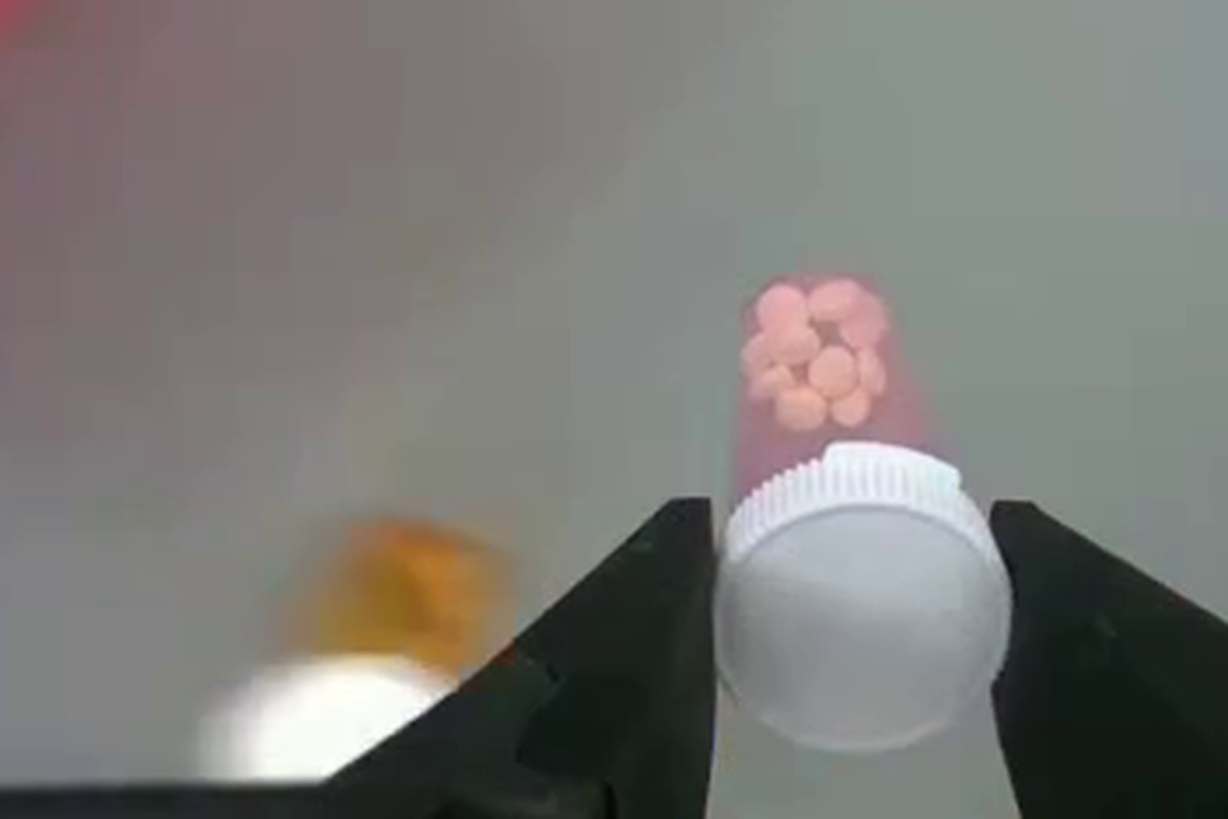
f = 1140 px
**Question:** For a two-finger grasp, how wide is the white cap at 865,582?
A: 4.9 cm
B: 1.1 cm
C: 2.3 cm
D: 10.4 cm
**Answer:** C

